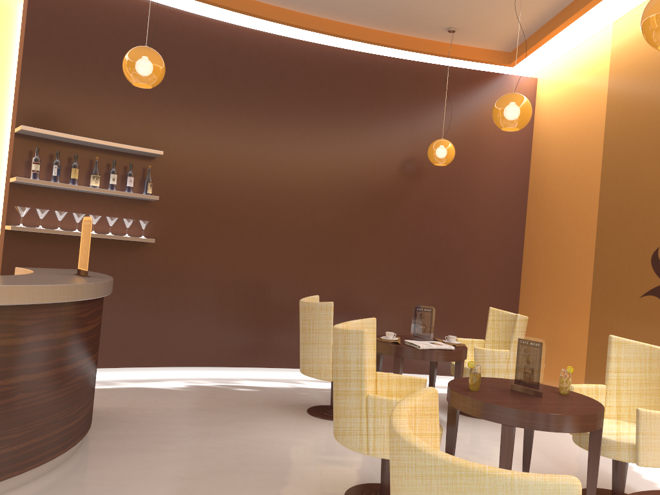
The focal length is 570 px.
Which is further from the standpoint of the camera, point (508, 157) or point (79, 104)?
point (508, 157)

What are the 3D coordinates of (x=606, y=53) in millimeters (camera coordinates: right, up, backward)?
(2687, 1880, -5548)

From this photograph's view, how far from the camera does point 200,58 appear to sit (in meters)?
6.01

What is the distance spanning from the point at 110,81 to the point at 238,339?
9.63ft

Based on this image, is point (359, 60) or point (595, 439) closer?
point (595, 439)

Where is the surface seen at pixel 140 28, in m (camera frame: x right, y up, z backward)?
(-1.89, 2.19, -5.70)

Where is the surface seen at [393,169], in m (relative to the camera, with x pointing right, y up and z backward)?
(0.75, 0.92, -6.72)

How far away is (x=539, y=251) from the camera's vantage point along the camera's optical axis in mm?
6555

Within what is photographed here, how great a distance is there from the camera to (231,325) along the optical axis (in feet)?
20.4

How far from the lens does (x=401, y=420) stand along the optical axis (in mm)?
1428

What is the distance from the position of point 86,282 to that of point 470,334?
15.5ft

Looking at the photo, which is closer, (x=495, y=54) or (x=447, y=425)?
(x=447, y=425)

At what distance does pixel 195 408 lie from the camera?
4.85m

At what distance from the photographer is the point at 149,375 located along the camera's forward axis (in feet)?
19.4

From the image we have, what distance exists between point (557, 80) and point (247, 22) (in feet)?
11.6

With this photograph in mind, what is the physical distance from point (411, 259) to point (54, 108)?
407 cm

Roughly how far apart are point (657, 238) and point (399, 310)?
292cm

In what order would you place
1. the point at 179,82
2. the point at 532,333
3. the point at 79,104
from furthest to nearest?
the point at 532,333, the point at 179,82, the point at 79,104

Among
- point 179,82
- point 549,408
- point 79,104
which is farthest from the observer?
point 179,82

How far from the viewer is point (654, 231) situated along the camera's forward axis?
4635 mm

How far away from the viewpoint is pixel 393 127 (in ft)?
22.1

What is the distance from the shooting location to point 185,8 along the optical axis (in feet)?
19.8

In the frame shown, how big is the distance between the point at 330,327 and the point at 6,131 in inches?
152
